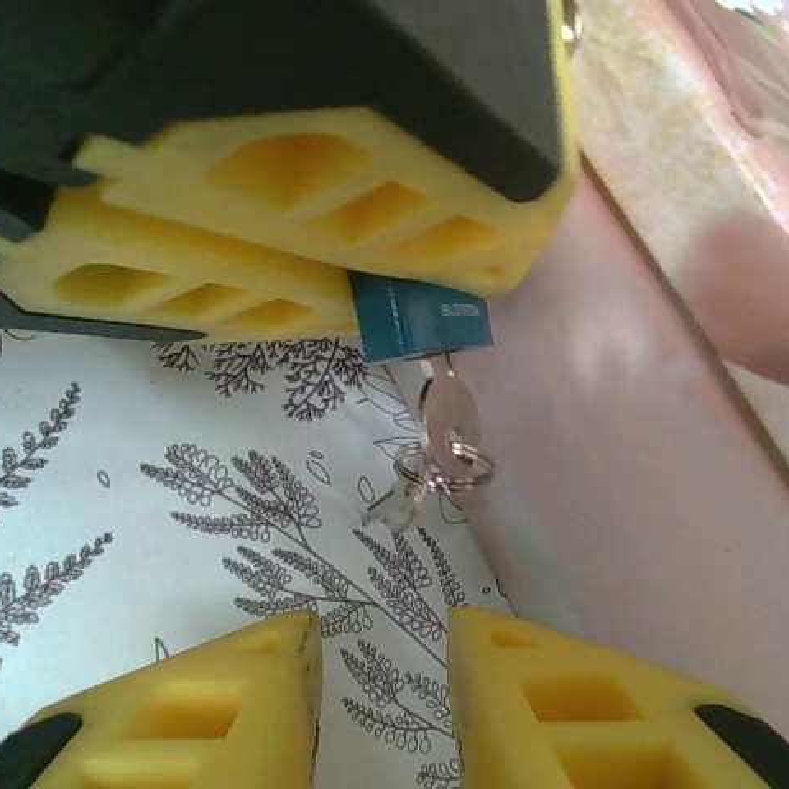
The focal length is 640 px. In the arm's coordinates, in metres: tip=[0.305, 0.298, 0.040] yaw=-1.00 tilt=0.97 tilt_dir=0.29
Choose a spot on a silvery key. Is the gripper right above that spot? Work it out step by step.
Silvery key: pixel (451, 411)
Spot straight below the gripper: (332, 655)
Offset right in the image ≈ 0.003 m
Offset up in the image ≈ 0.029 m
Image right, in the arm's axes = (cos(yaw), sin(yaw)) = (cos(-1.00), sin(-1.00)) = (0.540, -0.841)
Image up, in the arm's axes = (-sin(yaw), cos(yaw)) = (0.841, 0.540)
Move = offset right × image right + offset up × image up = 0.003 × (0.540, -0.841) + 0.029 × (0.841, 0.540) = (0.026, 0.013) m
Goal = tip + move = (0.305, 0.298) + (0.026, 0.013) = (0.331, 0.311) m
Length of the move = √(0.026² + 0.013²) = 0.029 m
Lined up (within 0.02 m)? 0.029 ≥ 0.02, so no
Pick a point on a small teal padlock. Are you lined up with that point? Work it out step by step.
Small teal padlock: pixel (418, 314)
Spot straight below the gripper: (332, 655)
Offset right in the image ≈ -0.008 m, after correcting for the viewing angle (in raw pixels, the point is right of the landing spot)
Offset up in the image ≈ 0.035 m
Image right, in the arm's axes = (cos(yaw), sin(yaw)) = (cos(-1.00), sin(-1.00)) = (0.540, -0.841)
Image up, in the arm's axes = (-sin(yaw), cos(yaw)) = (0.841, 0.540)
Move = offset right × image right + offset up × image up = -0.008 × (0.540, -0.841) + 0.035 × (0.841, 0.540) = (0.025, 0.026) m
Goal = tip + move = (0.305, 0.298) + (0.025, 0.026) = (0.330, 0.324) m
Length of the move = √(0.025² + 0.026²) = 0.036 m
Lined up (within 0.02 m)? 0.036 ≥ 0.02, so no
